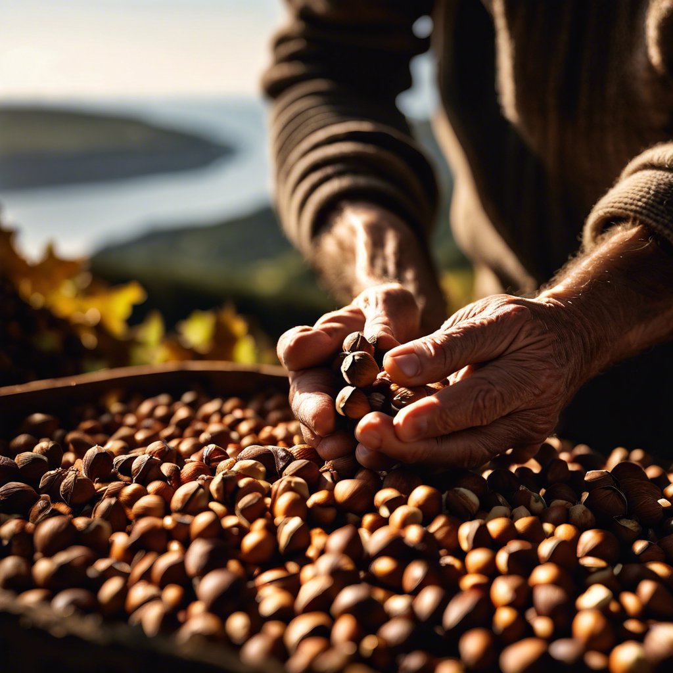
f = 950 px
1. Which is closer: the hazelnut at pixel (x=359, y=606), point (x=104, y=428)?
The hazelnut at pixel (x=359, y=606) is closer to the camera.
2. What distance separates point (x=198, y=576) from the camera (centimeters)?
Approximately 37.1 cm.
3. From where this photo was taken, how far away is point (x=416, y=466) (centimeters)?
It's about 43.3 cm away.
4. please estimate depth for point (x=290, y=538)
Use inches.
Maybe 15.3 in.
